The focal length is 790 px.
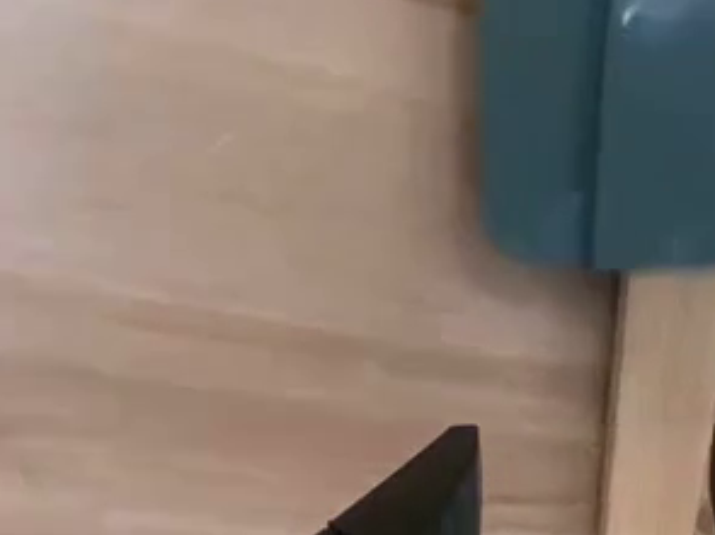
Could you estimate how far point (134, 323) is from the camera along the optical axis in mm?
127

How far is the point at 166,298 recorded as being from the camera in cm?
12.5

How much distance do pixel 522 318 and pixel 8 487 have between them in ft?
0.28

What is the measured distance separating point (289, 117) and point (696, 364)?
75 millimetres

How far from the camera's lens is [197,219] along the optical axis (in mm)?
120

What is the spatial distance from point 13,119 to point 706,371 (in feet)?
0.36

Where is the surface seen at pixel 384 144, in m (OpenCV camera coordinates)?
(0.004, -0.017, 0.115)

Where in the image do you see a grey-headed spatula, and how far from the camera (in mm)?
(713, 52), 98 mm

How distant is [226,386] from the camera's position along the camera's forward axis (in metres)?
0.13

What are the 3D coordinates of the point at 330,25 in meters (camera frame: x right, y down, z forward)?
(-0.003, -0.032, 0.109)

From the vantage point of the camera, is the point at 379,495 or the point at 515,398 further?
the point at 515,398

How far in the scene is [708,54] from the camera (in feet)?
0.32

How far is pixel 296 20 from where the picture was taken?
0.11 m

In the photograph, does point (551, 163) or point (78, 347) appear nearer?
point (551, 163)

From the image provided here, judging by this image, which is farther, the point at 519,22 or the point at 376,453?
the point at 376,453

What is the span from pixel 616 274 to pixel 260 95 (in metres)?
0.06

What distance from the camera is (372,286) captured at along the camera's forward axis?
12.3 centimetres

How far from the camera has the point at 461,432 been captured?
0.334 ft
